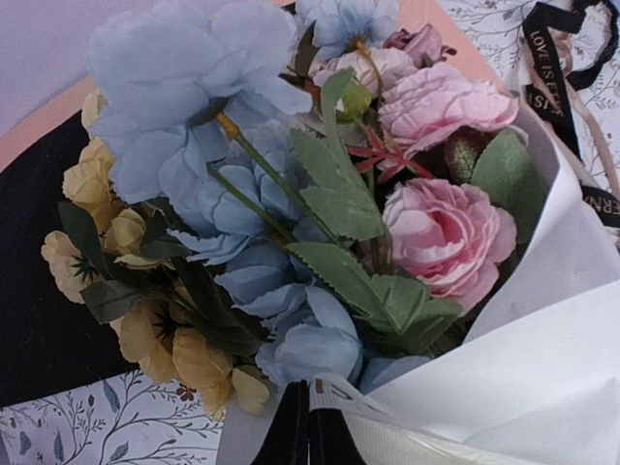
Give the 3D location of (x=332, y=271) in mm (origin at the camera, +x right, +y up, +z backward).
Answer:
(8, -14, -106)

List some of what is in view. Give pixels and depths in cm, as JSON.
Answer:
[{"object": "cream ribbon", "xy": [426, 449], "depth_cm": 10.7}]

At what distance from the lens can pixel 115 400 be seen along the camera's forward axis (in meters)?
0.195

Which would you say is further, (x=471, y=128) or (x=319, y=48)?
(x=319, y=48)

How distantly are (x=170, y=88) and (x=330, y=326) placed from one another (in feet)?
0.299

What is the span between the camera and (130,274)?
0.164 m

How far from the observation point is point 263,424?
0.155 m

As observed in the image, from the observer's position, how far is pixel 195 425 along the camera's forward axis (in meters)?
0.184

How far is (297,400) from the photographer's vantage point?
3.11 inches

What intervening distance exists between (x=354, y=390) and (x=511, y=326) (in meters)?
0.058

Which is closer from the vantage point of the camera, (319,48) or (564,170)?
(564,170)

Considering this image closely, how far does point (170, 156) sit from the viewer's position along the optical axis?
3.93 inches

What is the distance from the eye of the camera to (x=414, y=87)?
137 mm

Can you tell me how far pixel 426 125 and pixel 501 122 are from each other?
3.5 cm

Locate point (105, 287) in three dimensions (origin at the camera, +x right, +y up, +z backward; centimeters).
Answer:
(-10.9, -3.2, -15.3)

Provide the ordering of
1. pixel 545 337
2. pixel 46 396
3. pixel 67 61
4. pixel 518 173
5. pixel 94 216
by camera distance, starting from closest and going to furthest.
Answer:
pixel 545 337, pixel 518 173, pixel 94 216, pixel 46 396, pixel 67 61

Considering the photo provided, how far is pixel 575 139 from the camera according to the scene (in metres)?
0.191
